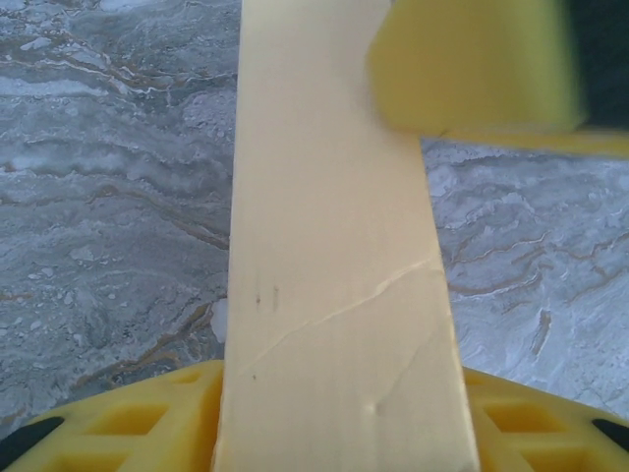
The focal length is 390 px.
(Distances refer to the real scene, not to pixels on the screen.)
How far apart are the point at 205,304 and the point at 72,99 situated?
143 millimetres

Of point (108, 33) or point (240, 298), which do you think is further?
point (108, 33)

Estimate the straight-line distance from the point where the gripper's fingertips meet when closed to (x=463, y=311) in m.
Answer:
0.116

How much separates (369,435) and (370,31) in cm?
8.5

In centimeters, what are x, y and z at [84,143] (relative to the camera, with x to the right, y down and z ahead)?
(-12.5, -5.0, 20.2)

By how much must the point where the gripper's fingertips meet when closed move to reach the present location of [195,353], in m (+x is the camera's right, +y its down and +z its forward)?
(-0.055, 0.016, 0.073)

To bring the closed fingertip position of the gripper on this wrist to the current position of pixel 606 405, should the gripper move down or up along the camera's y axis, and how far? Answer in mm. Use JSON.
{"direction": "down", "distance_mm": 43}

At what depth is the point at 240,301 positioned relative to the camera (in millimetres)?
69

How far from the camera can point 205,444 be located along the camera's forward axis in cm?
7.4

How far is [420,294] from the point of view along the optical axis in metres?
0.069

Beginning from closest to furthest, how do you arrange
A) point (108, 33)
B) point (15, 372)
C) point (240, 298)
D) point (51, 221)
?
1. point (240, 298)
2. point (15, 372)
3. point (51, 221)
4. point (108, 33)

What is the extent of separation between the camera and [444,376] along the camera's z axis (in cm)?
6.3

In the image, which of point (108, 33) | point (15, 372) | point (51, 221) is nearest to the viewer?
point (15, 372)

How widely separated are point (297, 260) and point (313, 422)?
27 mm

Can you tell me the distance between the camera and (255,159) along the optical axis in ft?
0.262

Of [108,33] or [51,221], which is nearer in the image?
[51,221]

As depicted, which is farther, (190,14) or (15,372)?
(190,14)

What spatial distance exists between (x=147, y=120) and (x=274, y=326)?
0.188m

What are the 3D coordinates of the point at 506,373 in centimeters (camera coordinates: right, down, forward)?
(8.6, 6.3, 17.7)

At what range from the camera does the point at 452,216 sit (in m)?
0.208

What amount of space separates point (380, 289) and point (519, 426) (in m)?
0.037

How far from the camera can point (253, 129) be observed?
83 mm

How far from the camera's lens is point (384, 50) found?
0.070 meters

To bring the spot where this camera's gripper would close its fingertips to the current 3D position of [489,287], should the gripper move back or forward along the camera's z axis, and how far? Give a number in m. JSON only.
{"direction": "forward", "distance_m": 0.100}

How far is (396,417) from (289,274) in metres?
0.029

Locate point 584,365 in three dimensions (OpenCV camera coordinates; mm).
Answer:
(126, 61, 182)

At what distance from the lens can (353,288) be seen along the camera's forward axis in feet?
0.226
